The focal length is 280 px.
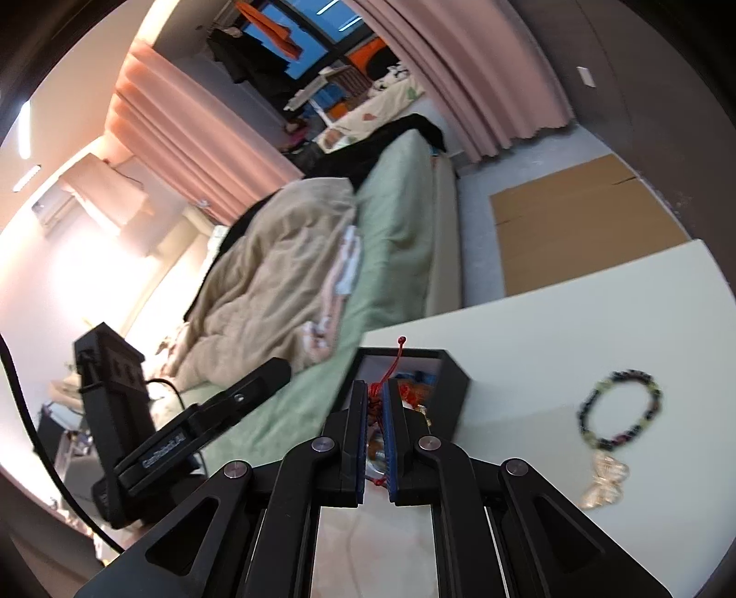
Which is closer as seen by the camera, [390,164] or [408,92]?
[390,164]

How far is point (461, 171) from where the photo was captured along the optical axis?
1.447m

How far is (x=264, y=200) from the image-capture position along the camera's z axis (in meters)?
0.780

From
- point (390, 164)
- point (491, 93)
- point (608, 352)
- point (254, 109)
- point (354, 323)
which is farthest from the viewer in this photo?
point (254, 109)

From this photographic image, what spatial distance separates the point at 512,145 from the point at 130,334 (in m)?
2.769

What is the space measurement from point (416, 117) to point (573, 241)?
0.831 m

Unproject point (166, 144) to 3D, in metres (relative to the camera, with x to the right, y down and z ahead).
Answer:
(-1.586, -1.332, 1.443)

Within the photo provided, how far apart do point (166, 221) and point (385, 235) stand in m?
2.293

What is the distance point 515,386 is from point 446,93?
1447 millimetres

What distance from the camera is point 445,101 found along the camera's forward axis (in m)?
1.079

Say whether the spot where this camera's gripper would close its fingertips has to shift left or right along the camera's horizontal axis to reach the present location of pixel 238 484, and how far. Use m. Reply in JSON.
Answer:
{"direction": "left", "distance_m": 0.036}

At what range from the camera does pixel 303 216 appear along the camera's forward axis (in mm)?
641

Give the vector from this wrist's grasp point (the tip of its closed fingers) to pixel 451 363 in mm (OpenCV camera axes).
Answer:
(63, 0, 88)

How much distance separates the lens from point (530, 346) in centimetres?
22.3

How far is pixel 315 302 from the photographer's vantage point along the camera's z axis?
489mm

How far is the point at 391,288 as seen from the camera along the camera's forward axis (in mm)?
509

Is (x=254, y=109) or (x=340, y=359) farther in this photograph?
(x=254, y=109)

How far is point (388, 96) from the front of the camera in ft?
4.022

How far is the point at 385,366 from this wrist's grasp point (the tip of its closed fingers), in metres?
0.160

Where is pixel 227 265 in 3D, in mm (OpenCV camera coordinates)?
(-457, -161, 803)

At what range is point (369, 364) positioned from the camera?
291mm

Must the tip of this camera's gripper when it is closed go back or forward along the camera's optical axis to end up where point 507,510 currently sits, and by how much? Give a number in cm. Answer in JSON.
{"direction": "back", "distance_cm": 7.5}

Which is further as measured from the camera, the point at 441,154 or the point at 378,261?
the point at 441,154

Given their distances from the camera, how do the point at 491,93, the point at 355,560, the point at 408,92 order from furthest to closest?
the point at 408,92, the point at 491,93, the point at 355,560

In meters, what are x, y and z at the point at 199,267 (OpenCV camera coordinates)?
(-1.435, -0.415, 2.031)

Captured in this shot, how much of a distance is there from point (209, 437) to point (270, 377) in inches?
2.14

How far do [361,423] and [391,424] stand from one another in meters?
0.010
